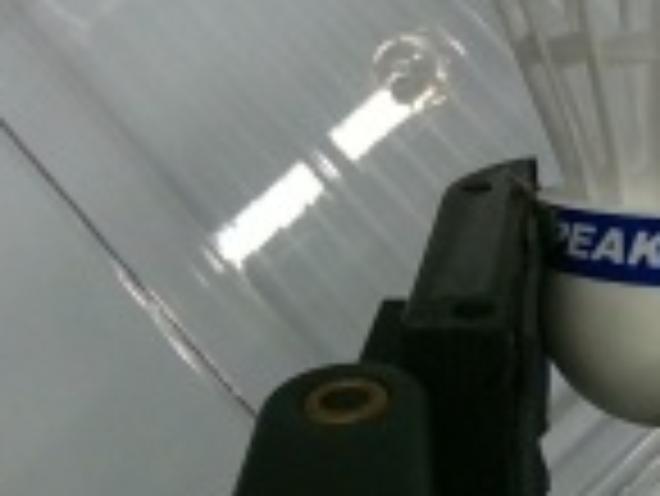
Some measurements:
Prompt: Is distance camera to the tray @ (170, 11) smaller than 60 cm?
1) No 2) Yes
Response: 2)

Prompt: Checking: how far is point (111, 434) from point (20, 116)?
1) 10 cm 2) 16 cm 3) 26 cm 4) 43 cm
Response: 1)

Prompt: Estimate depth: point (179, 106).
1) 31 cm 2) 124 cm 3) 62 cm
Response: 1)

